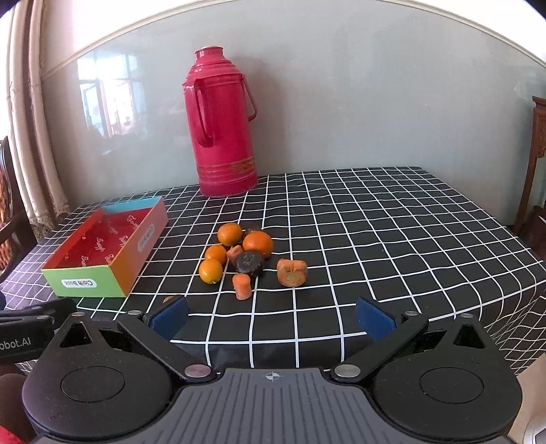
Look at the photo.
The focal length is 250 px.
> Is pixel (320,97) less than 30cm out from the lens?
no
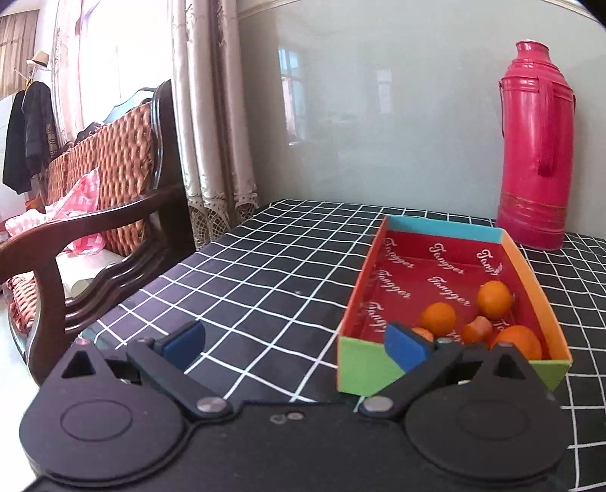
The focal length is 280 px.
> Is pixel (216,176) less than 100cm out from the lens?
yes
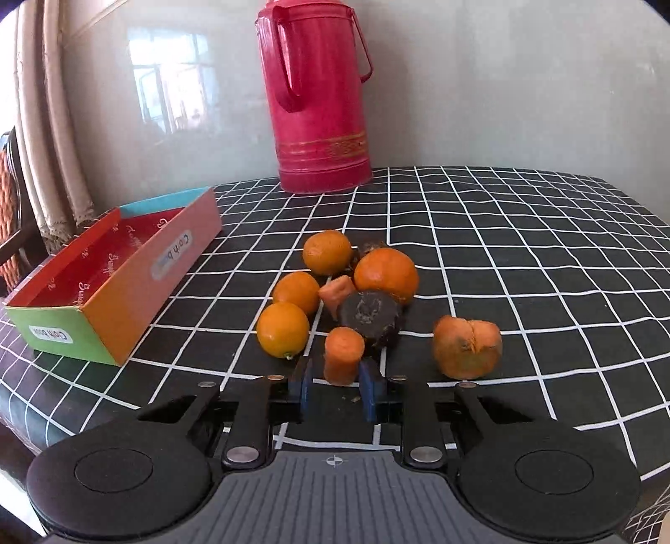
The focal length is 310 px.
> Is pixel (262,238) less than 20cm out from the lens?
no
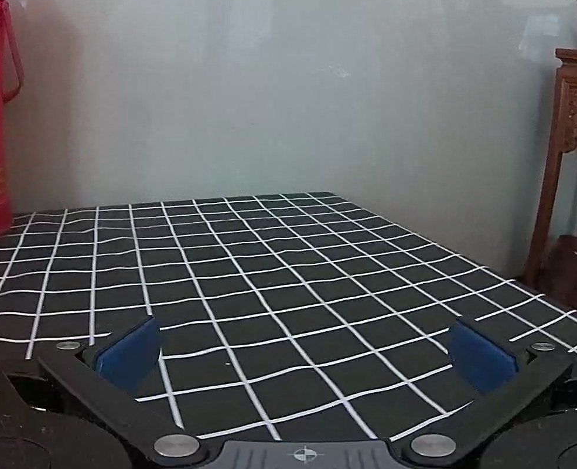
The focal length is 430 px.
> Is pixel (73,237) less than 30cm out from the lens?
no
